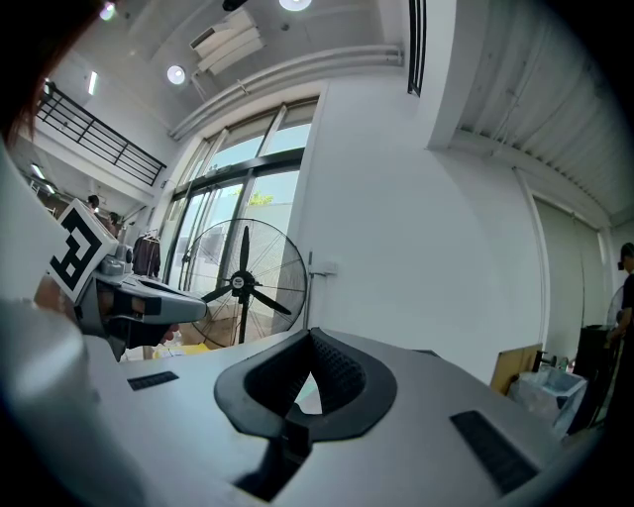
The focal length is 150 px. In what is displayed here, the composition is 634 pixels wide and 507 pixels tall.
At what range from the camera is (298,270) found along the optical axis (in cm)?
88.3

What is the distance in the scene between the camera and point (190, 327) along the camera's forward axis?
3.212 feet

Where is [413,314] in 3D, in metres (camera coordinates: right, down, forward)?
(0.595, 0.354, 0.777)

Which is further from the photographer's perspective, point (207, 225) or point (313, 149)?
point (207, 225)

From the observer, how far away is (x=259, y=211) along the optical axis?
1.651 metres

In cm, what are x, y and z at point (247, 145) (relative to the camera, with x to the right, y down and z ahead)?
(-115.8, -190.1, 210.5)

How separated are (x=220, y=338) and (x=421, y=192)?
6.235ft

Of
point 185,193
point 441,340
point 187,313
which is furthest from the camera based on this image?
point 185,193

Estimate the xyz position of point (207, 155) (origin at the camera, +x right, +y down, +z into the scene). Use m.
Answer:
(-2.207, -2.060, 2.364)

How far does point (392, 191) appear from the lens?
38.18 inches

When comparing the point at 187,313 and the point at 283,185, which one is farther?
the point at 283,185

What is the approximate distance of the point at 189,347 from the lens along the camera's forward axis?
69.9 cm

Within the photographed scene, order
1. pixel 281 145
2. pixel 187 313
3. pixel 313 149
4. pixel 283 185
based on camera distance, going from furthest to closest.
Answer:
pixel 281 145, pixel 283 185, pixel 313 149, pixel 187 313

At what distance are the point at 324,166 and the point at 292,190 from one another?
1.710ft

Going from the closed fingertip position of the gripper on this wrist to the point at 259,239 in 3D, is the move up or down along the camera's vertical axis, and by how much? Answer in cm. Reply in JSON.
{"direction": "up", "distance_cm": 15.7}

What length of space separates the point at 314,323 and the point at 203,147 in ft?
15.039

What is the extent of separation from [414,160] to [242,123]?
3.436 metres

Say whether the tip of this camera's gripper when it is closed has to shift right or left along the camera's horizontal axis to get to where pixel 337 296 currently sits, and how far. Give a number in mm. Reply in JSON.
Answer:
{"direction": "right", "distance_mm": 149}

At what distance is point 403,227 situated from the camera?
0.902 m

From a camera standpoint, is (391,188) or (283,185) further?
(283,185)

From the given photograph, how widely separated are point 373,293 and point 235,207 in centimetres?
181.5

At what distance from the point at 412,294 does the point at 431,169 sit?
3.236 ft

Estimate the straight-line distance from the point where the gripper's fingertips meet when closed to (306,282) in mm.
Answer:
770

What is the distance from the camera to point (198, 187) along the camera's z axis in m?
2.163

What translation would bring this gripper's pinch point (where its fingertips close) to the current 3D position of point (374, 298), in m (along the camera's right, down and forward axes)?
(0.373, 0.208, 0.755)

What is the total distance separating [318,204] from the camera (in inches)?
43.34

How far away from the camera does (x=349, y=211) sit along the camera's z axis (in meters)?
1.024
